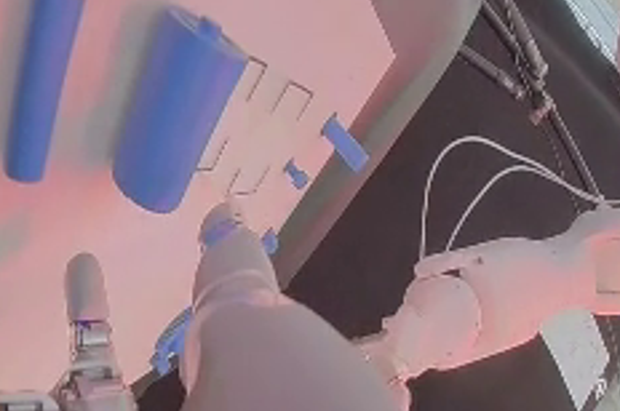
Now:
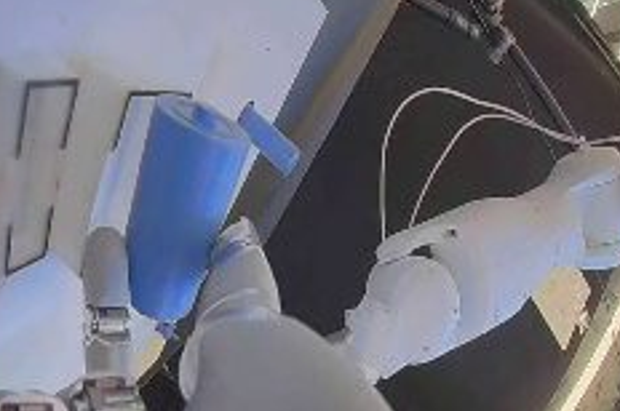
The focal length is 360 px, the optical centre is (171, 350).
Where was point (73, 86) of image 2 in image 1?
[266, 68]
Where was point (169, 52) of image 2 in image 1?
[300, 64]
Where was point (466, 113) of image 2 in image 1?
[502, 163]
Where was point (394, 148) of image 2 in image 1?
[436, 185]
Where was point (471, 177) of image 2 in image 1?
[501, 220]
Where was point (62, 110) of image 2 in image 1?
[258, 79]
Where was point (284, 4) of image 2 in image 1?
[367, 47]
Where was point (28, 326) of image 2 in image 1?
[172, 227]
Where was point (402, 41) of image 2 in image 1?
[452, 90]
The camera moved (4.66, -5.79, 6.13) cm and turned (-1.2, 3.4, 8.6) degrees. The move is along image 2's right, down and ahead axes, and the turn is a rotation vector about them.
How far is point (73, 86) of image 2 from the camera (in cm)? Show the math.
In image 1: (266, 68)
Lens distortion: too large to triangulate
Depth ≈ 8.7 cm
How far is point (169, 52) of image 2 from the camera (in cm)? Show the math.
In image 1: (300, 64)
Lens distortion: too large to triangulate
Depth ≈ 12.5 cm
